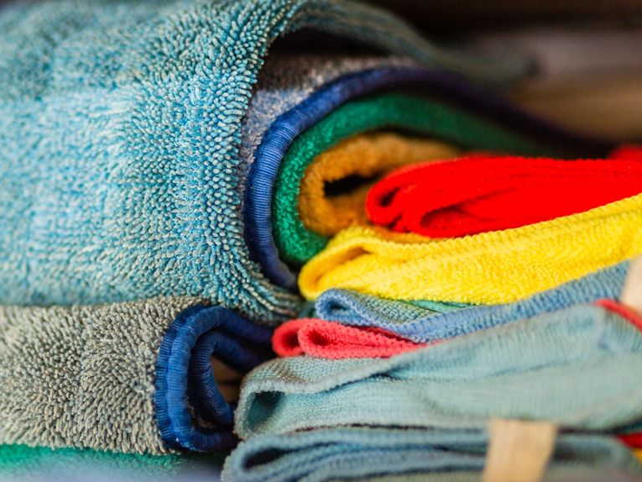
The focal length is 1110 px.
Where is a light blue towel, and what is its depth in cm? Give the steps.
Pixel: (400, 460)
Endpoints: (222, 471), (632, 457)
Size in the image = sqrt((632 - 222)^2 + (471 - 457)^2) = 410 px
Physical size: about 15.3 cm
Depth = focal length * physical size / size in the image = 1110 * 15.3 / 410 = 41.4 cm
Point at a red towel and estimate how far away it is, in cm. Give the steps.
Pixel: (336, 341)
Endpoints: (273, 337), (421, 344)
Size in the image = sqrt((421 - 273)^2 + (344 - 337)^2) = 148 px
Physical size: about 6.3 cm
Depth = focal length * physical size / size in the image = 1110 * 6.3 / 148 = 47.2 cm
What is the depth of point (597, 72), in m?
0.678
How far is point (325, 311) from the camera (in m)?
0.475
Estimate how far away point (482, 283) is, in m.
0.446
